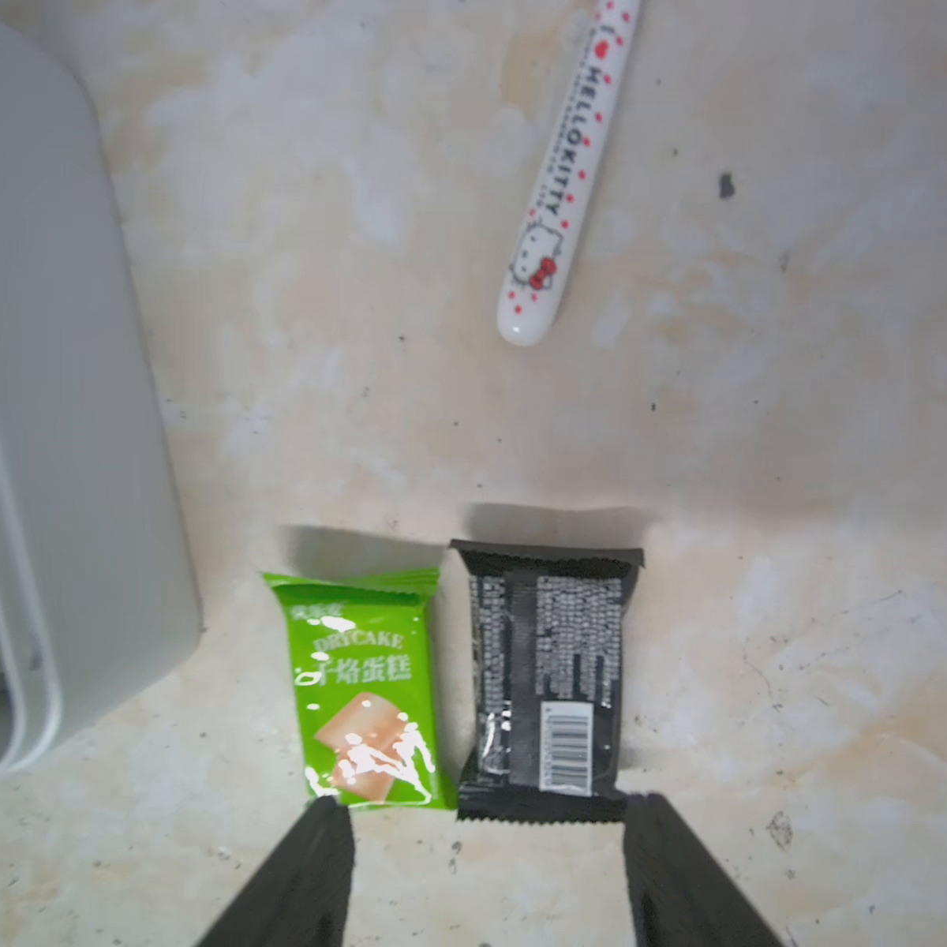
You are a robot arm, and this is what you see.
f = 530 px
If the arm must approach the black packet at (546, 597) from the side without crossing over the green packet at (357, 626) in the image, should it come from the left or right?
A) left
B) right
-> B
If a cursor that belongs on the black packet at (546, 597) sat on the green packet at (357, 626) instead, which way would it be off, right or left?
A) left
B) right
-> A
